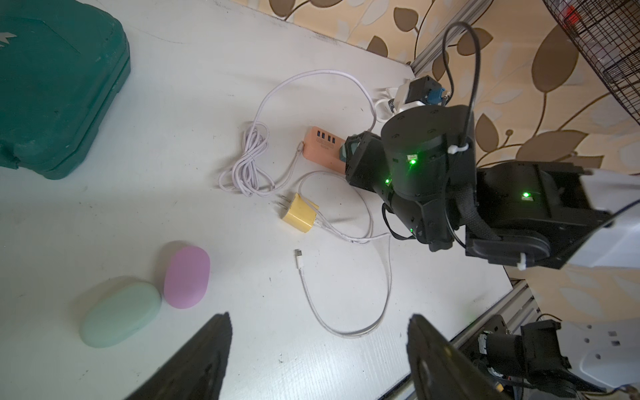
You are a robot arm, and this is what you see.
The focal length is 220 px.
1. What's the camera depth reading for the pink headset case at 187,277? Give it in millimeters. Reply in plain English.
That's 235 millimeters.
2. What's the camera depth reading for the desk at 173,104? Give it in millimeters. Reply in plain English.
That's 318 millimeters.
3. What's the camera depth reading for the spot at pixel 325,124? Give it in millimeters. Reply in plain English.
That's 457 millimeters.
4. What's the camera depth reading for the spot at pixel 376,242? Give it in millimeters. Reply in plain English.
That's 408 millimeters.
